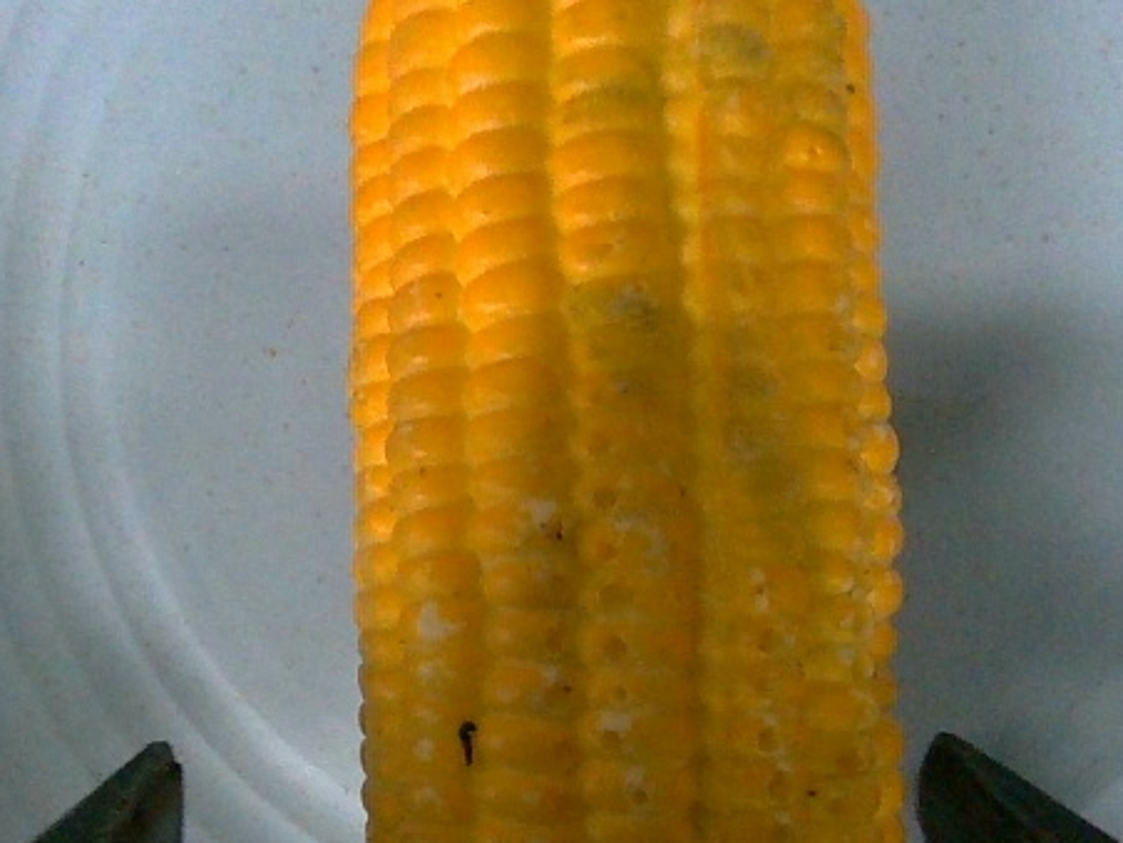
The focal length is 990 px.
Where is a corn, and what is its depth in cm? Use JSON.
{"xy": [629, 533], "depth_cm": 7.5}
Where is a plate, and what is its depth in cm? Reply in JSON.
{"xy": [38, 252], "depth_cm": 13.6}
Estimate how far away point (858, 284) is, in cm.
8.2
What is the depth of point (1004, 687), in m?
0.12
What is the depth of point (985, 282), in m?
0.12
